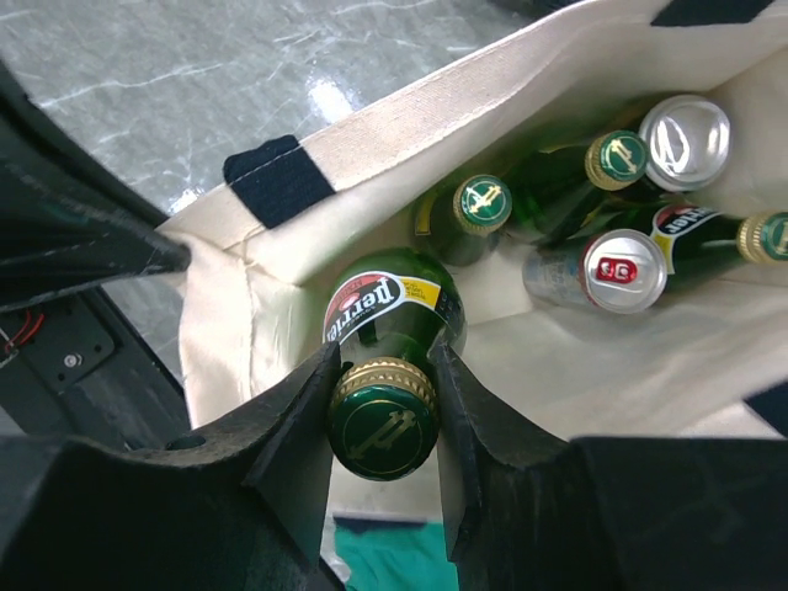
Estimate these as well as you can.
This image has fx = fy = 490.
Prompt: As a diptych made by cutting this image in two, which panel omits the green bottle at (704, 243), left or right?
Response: left

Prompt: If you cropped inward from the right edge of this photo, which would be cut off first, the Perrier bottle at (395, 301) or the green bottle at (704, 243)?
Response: the green bottle

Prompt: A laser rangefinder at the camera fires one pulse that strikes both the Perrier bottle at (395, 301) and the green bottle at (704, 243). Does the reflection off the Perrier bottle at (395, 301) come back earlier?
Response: yes

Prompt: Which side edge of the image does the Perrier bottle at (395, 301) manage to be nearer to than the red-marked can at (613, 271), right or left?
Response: left

